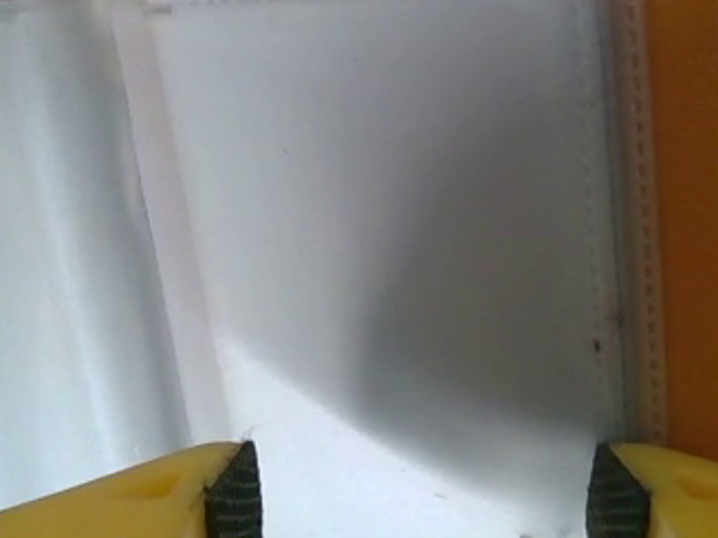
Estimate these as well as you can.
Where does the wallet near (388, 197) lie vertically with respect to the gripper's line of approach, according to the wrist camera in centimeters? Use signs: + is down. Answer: -2.8
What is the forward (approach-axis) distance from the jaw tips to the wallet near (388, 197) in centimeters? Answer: 1.4
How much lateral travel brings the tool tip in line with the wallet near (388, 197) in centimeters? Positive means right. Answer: -0.5
